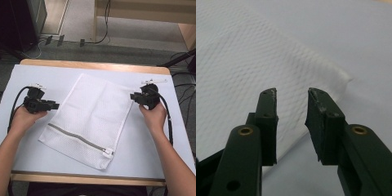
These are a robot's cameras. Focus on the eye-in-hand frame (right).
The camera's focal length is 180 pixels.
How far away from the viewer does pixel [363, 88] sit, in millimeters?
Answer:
Somewhere near 168 mm.
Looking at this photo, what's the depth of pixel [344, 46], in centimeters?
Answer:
I'd say 19.4 cm.
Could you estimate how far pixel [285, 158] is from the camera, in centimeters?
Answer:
Roughly 14.3 cm.
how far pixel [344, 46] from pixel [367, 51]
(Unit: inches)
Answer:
My estimate is 1.0 in.
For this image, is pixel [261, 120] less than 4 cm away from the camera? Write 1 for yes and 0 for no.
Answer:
0
